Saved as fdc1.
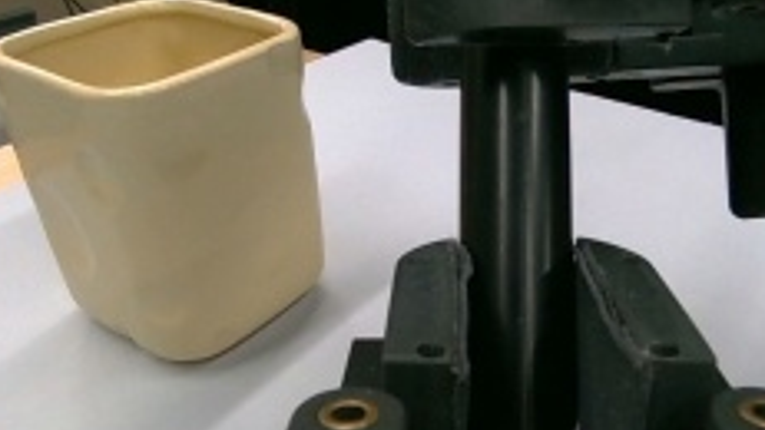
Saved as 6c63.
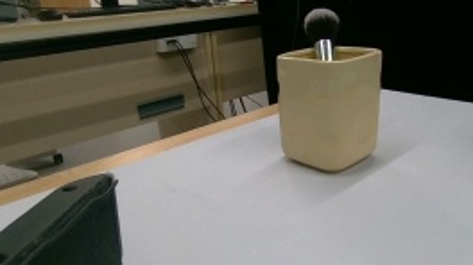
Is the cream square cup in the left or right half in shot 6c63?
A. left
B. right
B
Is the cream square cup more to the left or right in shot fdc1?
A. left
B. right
A
